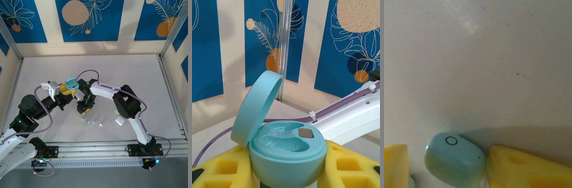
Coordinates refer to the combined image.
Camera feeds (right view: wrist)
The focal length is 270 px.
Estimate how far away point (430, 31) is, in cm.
8.4
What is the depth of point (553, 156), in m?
0.080
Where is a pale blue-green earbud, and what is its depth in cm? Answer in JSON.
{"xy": [456, 162], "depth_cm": 8.6}
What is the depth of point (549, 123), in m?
0.076
